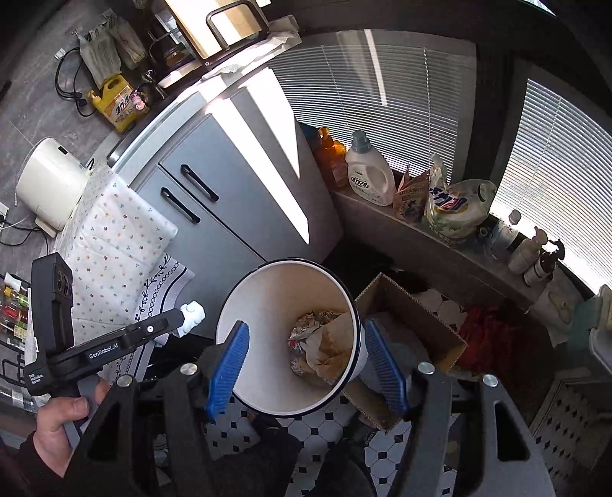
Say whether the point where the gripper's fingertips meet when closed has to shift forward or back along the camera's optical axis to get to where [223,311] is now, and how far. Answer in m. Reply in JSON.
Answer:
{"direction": "forward", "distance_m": 0.248}

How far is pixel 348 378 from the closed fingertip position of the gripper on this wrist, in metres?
0.173

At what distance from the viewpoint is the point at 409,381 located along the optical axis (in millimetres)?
69

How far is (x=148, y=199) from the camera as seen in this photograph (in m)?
0.372

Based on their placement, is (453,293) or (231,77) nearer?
(231,77)

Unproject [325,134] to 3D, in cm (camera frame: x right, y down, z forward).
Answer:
(5.7, -37.3, 61.3)

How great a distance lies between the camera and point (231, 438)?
890mm

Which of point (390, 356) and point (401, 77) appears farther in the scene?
point (401, 77)

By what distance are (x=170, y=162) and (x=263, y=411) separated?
0.460m

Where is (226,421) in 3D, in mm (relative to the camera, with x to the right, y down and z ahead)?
(-400, 802, 940)

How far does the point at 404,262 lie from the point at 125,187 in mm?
931

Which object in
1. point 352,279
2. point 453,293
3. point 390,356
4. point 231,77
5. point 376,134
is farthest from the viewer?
point 352,279

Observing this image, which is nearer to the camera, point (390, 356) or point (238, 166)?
point (390, 356)

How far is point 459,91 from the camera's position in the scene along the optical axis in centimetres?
30.5

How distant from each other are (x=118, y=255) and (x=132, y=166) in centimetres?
16.7

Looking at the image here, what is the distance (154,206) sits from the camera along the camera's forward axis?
0.392 meters

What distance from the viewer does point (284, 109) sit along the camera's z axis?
19.38 inches

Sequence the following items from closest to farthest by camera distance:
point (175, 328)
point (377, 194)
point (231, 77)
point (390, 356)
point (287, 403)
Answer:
point (390, 356)
point (175, 328)
point (287, 403)
point (231, 77)
point (377, 194)

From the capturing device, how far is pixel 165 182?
385 millimetres

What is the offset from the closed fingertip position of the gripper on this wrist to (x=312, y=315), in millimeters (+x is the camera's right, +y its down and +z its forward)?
(14, 82, 386)

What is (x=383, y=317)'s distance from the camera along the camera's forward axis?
0.717 meters

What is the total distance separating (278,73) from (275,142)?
0.295 m

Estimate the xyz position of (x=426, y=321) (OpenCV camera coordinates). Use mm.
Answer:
(306, 150, 527)

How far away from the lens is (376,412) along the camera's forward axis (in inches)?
19.36

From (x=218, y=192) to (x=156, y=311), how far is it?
1.018 ft

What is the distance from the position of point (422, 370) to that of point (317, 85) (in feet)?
2.371

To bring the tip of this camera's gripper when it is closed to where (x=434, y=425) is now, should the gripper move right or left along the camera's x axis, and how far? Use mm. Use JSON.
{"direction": "right", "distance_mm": 35}
